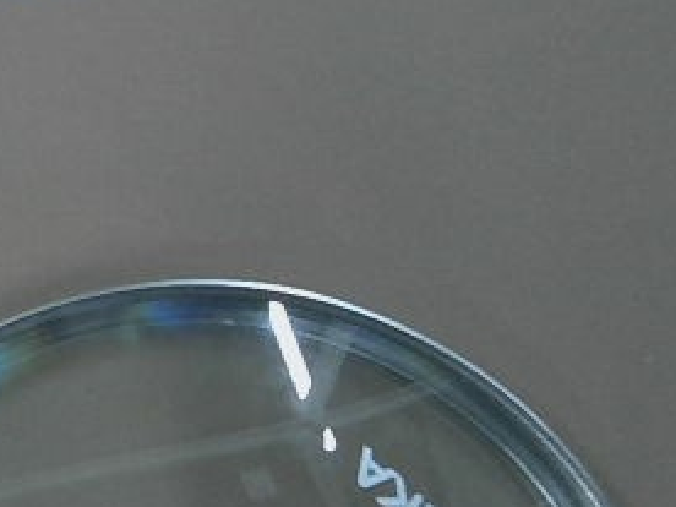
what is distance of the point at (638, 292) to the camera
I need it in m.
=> 0.234 meters
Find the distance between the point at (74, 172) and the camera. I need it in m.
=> 0.216 meters
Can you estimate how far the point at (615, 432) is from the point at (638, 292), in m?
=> 0.028 meters
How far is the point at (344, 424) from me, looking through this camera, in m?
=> 0.220 meters
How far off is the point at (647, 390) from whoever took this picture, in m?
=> 0.232 meters
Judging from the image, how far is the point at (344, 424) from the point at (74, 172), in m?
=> 0.071 meters
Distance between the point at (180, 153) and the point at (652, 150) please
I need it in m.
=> 0.094 meters
